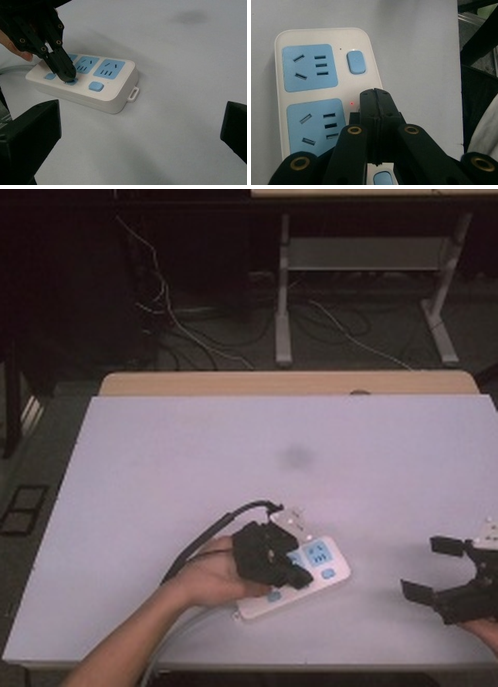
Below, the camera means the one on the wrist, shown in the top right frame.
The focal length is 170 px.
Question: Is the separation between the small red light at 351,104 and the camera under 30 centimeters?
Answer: Yes

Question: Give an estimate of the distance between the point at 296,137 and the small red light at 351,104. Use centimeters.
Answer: Around 3.9 centimeters

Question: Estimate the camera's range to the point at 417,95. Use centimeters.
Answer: Around 16.1 centimeters

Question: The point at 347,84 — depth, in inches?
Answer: Around 4.5 inches

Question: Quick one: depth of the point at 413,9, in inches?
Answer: Around 7.8 inches

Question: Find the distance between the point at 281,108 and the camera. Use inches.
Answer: Around 3.8 inches

